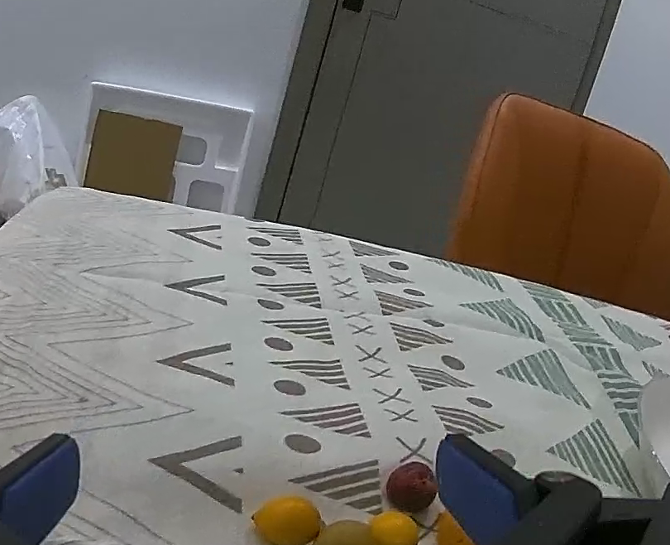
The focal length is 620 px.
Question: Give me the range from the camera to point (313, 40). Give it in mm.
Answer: Roughly 1599 mm.

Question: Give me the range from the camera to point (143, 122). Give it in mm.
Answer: Roughly 1586 mm.

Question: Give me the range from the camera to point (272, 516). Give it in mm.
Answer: Roughly 246 mm.

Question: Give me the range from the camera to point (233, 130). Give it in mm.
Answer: Roughly 1667 mm.

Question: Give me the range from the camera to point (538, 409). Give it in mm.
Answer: Roughly 399 mm.

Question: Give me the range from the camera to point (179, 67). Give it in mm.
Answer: Roughly 1585 mm.

